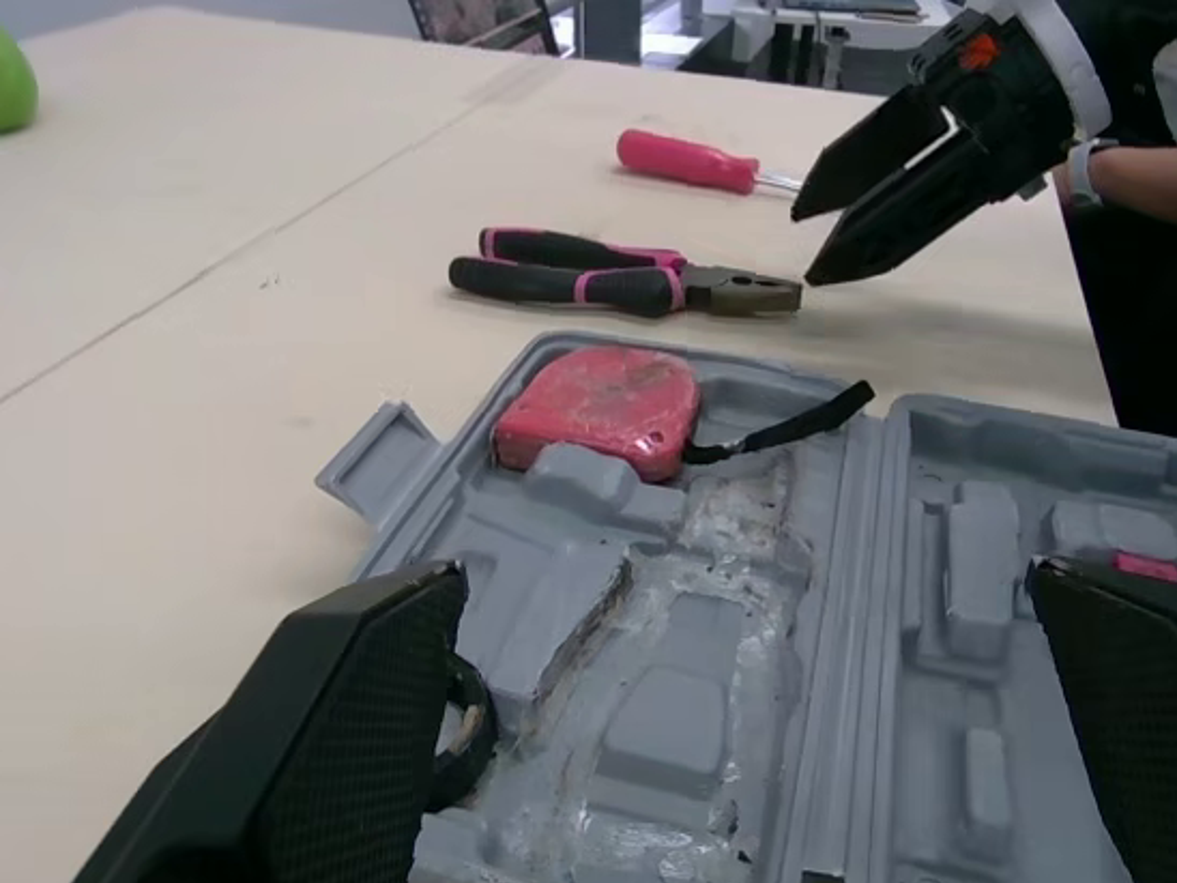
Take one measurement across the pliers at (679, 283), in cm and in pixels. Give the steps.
Physical size ~ 15.1 cm
Opposite edges: (457, 258), (801, 297)
Size in pixels = sqrt((801 - 457)**2 + (297 - 258)**2) = 346 px
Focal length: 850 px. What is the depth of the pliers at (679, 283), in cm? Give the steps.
Depth = focal length * physical size / size in pixels = 850 * 15.1 / 346 = 37.1 cm
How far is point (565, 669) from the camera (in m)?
0.208
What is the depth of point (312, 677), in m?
0.067
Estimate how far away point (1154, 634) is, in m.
0.075
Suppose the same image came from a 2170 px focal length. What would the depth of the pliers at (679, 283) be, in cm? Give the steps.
Depth = focal length * physical size / size in pixels = 2170 * 15.1 / 346 = 94.7 cm
